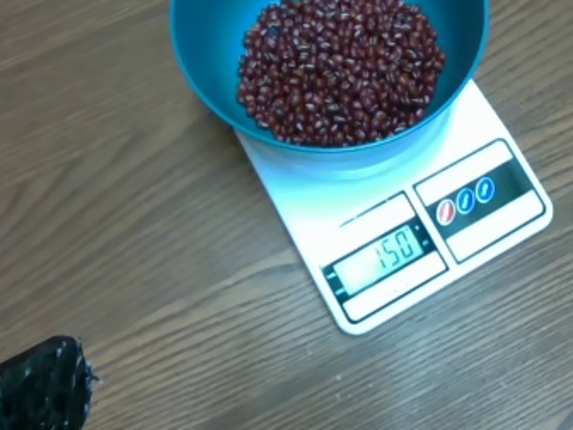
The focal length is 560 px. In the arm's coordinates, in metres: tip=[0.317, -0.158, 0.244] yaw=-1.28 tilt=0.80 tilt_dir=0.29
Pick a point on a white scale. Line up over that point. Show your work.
White scale: at (445, 224)
Going straight down, the gripper lands at: (353, 371)
Error right in the picture ≈ 0.056 m
Error up in the picture ≈ 0.087 m
Picture right, in the arm's axes = (cos(yaw), sin(yaw)) = (cos(-1.28), sin(-1.28)) = (0.287, -0.958)
Picture up, in the arm's axes = (-sin(yaw), cos(yaw)) = (0.958, 0.287)
Move = error right × picture right + error up × picture up = 0.056 × (0.287, -0.958) + 0.087 × (0.958, 0.287) = (0.099, -0.029) m
Goal = tip + move = (0.317, -0.158) + (0.099, -0.029) = (0.416, -0.187) m
Length of the move = √(0.099² + (-0.029)²) = 0.103 m
Already lined up (within 0.02 m)? 0.103 ≥ 0.02, so no
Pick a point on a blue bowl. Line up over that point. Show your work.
Blue bowl: at (329, 16)
Going straight down, the gripper lands at: (353, 371)
Error right in the picture ≈ -0.017 m
Error up in the picture ≈ 0.208 m
Picture right, in the arm's axes = (cos(yaw), sin(yaw)) = (cos(-1.28), sin(-1.28)) = (0.287, -0.958)
Picture up, in the arm's axes = (-sin(yaw), cos(yaw)) = (0.958, 0.287)
Move = error right × picture right + error up × picture up = -0.017 × (0.287, -0.958) + 0.208 × (0.958, 0.287) = (0.194, 0.076) m
Goal = tip + move = (0.317, -0.158) + (0.194, 0.076) = (0.511, -0.082) m
Length of the move = √(0.194² + 0.076²) = 0.208 m
Already lined up (within 0.02 m)? 0.208 ≥ 0.02, so no
